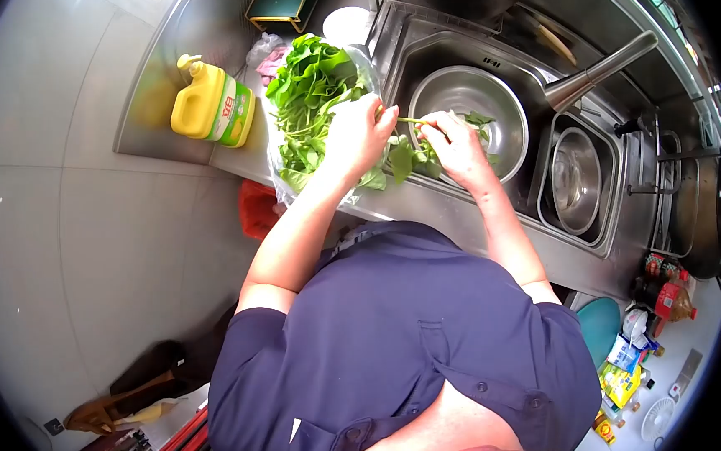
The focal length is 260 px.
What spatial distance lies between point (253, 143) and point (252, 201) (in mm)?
170

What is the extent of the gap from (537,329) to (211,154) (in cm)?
71.3

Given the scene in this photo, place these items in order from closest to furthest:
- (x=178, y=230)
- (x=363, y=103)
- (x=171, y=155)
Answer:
(x=363, y=103), (x=171, y=155), (x=178, y=230)

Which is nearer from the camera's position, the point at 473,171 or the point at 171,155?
the point at 473,171

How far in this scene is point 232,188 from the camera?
643 mm

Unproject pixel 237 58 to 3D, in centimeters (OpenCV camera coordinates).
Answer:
(-30.6, -41.6, 49.1)

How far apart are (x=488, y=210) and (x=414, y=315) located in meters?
0.187

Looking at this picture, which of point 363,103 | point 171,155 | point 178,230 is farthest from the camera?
point 178,230

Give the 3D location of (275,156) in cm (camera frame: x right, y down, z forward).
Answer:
(-15.1, -12.2, 42.8)

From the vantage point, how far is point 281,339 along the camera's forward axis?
0.718 feet

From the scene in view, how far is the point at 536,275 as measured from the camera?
1.059 ft

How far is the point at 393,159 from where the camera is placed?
37.0 centimetres

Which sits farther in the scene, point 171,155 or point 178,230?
point 178,230

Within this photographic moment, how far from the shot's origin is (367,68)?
1.247ft

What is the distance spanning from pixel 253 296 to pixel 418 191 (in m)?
0.390

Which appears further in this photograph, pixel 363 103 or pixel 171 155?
pixel 171 155

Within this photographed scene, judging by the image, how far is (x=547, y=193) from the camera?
534 millimetres

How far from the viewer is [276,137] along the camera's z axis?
0.437 meters

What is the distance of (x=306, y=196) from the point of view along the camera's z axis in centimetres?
30.2

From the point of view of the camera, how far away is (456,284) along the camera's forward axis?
248mm

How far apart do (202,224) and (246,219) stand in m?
0.140

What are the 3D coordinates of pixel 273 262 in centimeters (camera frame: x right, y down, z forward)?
(-11.0, 4.8, 31.6)

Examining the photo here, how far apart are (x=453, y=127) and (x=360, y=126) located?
124mm
